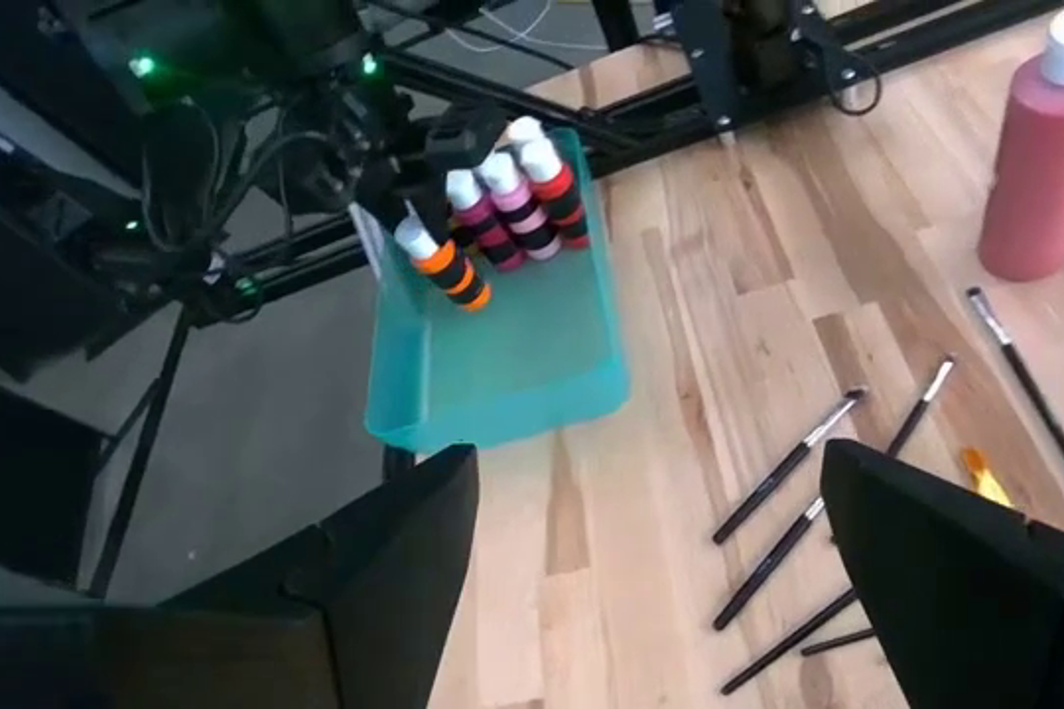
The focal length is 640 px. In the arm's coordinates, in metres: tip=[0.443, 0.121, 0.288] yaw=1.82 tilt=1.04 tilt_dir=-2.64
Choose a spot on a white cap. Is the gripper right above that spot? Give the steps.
White cap: pixel (414, 237)
Going straight down, the gripper lands at: (847, 699)
Error right in the picture ~ -0.224 m
Error up in the picture ~ 0.291 m
Picture right, in the arm's axes = (cos(yaw), sin(yaw)) = (cos(1.82), sin(1.82)) = (-0.247, 0.969)
Picture up, in the arm's axes = (-sin(yaw), cos(yaw)) = (-0.969, -0.247)
Move = error right * picture right + error up * picture up = -0.224 * (-0.247, 0.969) + 0.291 * (-0.969, -0.247) = (-0.227, -0.289) m
Goal = tip + move = (0.443, 0.121) + (-0.227, -0.289) = (0.216, -0.168) m
Length of the move = sqrt((-0.227)**2 + (-0.289)**2) = 0.367 m
Lined up (within 0.02 m)? 0.367 >= 0.02, so no
